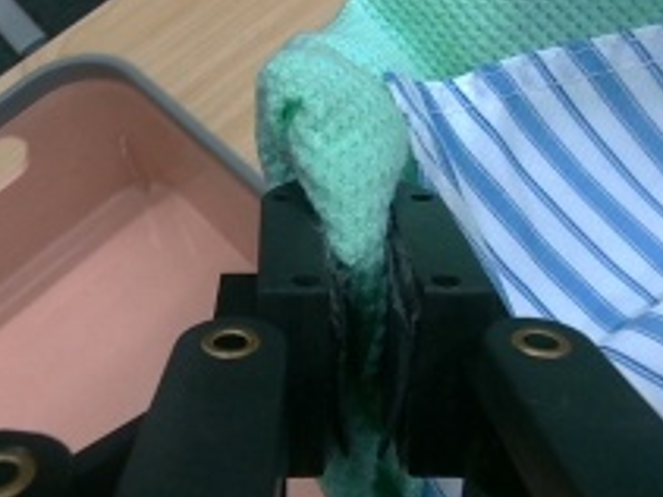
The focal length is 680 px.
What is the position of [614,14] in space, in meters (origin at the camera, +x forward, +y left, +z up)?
(0.120, -0.049, 0.041)

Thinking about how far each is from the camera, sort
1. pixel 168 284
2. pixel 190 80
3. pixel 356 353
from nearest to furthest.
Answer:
pixel 356 353 → pixel 168 284 → pixel 190 80

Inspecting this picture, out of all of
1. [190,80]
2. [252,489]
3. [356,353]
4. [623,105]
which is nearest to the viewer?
[252,489]

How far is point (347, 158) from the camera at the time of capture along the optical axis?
98mm

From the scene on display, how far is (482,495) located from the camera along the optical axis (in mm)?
81

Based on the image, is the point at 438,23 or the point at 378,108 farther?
the point at 438,23

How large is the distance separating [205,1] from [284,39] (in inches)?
2.59

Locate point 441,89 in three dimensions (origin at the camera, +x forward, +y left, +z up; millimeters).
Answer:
(127, -20, 29)

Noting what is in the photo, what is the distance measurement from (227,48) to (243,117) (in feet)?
0.18

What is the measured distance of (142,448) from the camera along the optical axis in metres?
0.06

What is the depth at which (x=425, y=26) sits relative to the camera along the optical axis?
12.9cm

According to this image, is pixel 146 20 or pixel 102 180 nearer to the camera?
pixel 102 180

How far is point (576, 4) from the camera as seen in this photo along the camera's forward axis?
120 mm

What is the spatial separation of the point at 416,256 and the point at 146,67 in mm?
359

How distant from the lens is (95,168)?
33.4 centimetres

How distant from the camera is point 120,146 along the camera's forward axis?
1.087 ft

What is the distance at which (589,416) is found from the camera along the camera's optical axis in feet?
0.21

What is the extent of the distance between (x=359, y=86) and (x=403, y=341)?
0.04 meters

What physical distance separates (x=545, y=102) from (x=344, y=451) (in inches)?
2.79

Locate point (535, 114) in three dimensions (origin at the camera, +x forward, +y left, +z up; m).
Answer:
(0.124, -0.036, 0.024)

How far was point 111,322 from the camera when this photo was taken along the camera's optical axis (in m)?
0.32

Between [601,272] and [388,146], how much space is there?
0.134ft

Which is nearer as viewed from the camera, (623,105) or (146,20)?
(623,105)
